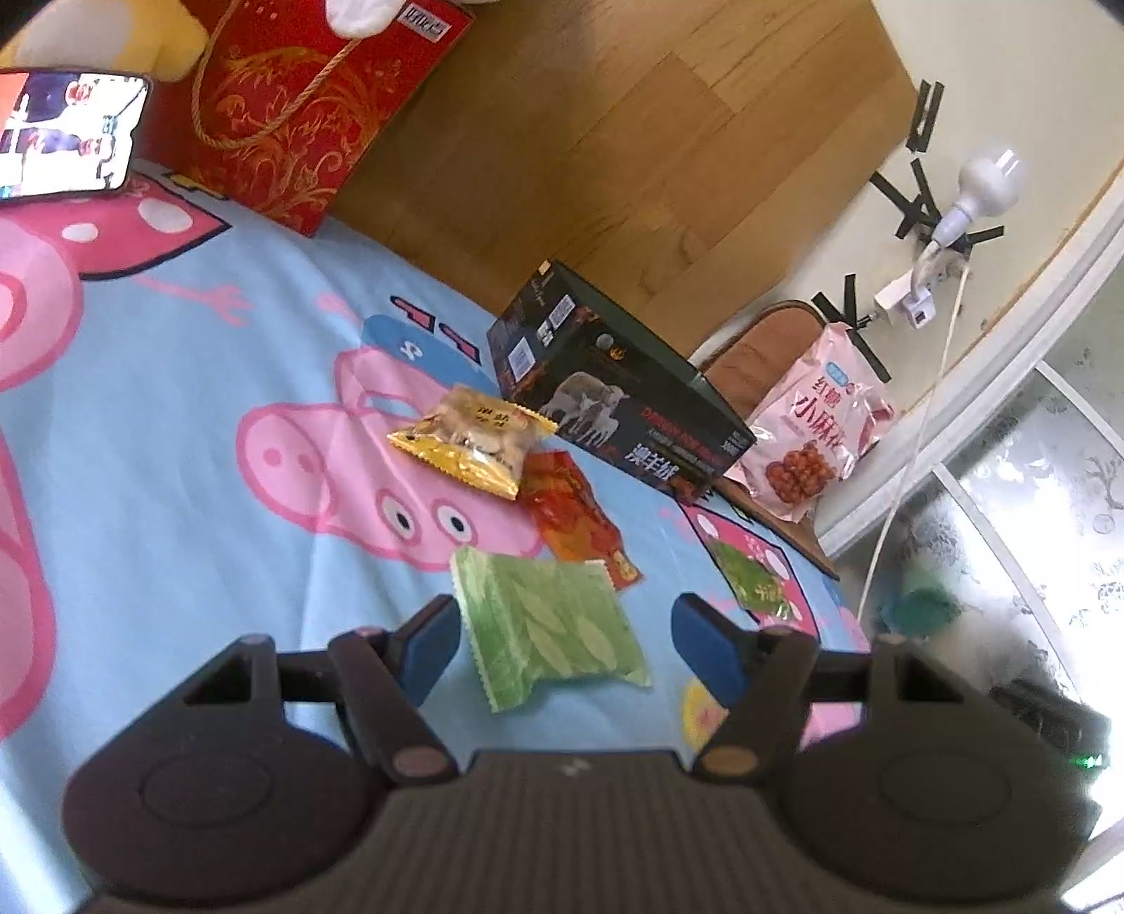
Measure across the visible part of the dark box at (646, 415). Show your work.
Physical size ≈ 21.6 cm
Opposite edges: (507, 310), (722, 473)
Size in pixels = √((722 - 507)² + (473 - 310)²) = 270 px
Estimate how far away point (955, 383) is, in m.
0.676
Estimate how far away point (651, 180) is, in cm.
42.6
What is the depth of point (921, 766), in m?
0.051
